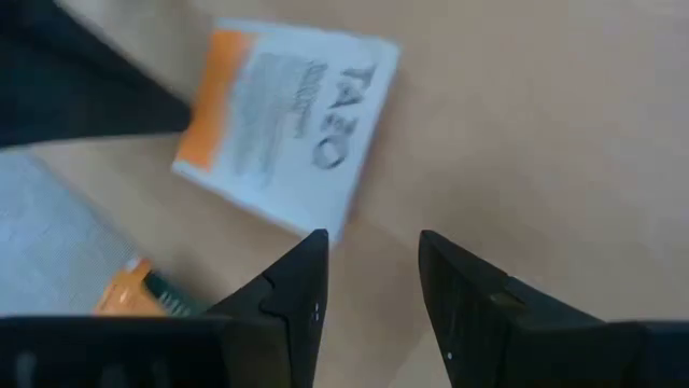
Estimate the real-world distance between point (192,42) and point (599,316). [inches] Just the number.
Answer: 7.0
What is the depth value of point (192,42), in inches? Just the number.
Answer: 5.8
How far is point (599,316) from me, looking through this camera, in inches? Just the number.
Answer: 4.0
